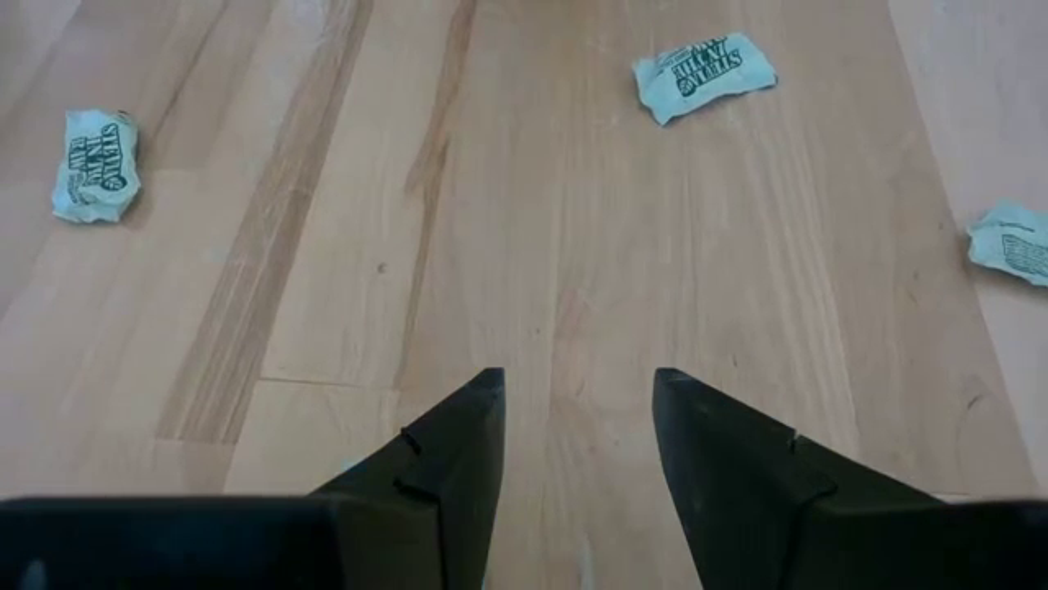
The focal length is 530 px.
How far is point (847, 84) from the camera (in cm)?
21.6
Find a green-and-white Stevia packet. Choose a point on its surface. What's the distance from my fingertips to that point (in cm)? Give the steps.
Where the fingertips would meet: at (578, 389), depth: about 10.9 cm
Green-and-white Stevia packet: at (95, 186), depth: about 19.5 cm
Forward = object depth - fingertip depth = 19.5 - 10.9 = 8.6 cm
Right of the fingertips: about -17.1 cm
Down from the fingertips: about -6.0 cm
Straight-line distance = sqrt(forward^2 + right^2 + down^2) = sqrt(8.6^2 + (-17.1)^2 + (-6.0)^2) = 20.1 cm
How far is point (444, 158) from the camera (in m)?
0.204
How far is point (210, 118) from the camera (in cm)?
21.5
